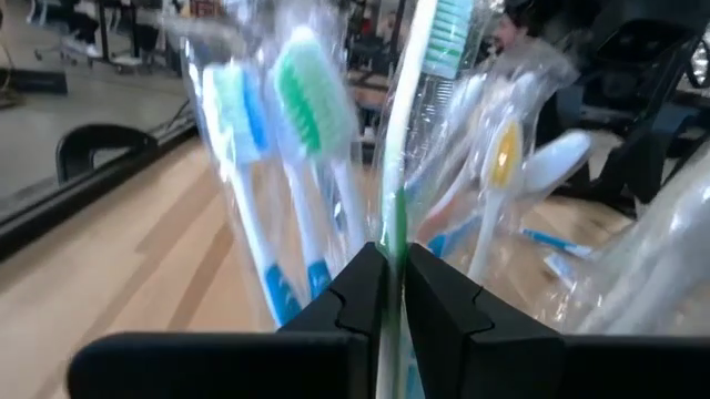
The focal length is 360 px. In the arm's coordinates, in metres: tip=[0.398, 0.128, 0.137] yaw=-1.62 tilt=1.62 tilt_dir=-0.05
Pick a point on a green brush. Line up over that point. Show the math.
Green brush: at (391, 222)
Where the gripper would land: (390, 265)
Error right in the image ≈ -0.003 m
Error up in the image ≈ -0.004 m
Image right, in the arm's axes = (cos(yaw), sin(yaw)) = (cos(-1.62), sin(-1.62)) = (-0.049, -0.999)
Image up, in the arm's axes = (-sin(yaw), cos(yaw)) = (0.999, -0.049)
Move = error right × image right + error up × image up = -0.003 × (-0.049, -0.999) + (-0.004) × (0.999, -0.049) = (-0.004, 0.003) m
Target = tip + move = (0.398, 0.128) + (-0.004, 0.003) = (0.394, 0.131) m
Length of the move = √((-0.004)² + 0.003²) = 0.005 m
Lined up already (within 0.02 m)? 0.005 < 0.02, so yes
